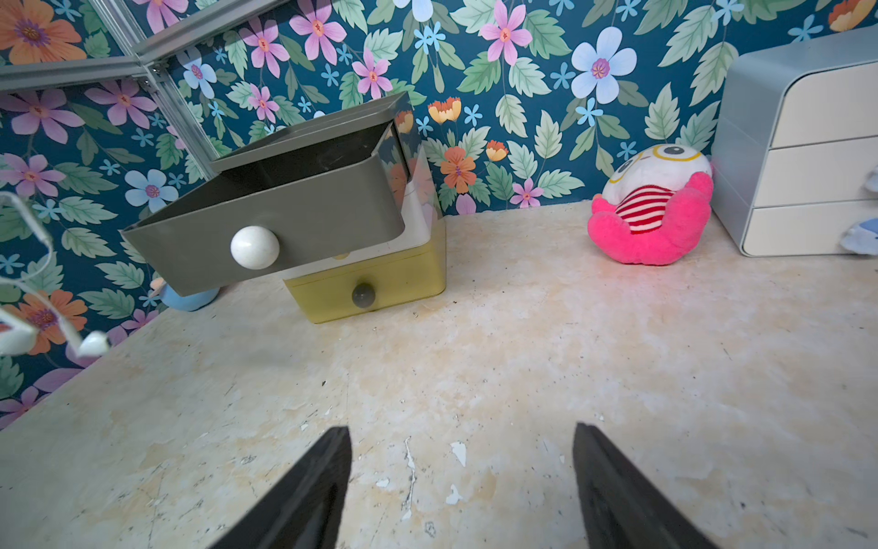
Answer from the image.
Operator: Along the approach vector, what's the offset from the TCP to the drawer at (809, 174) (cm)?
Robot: 22.4 cm
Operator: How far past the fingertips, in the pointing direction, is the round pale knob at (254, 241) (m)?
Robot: 0.134 m
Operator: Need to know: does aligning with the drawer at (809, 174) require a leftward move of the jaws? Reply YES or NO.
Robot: NO
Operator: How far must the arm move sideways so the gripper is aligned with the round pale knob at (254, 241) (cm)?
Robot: 14.0 cm to the left
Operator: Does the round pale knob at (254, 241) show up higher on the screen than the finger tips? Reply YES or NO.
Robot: YES
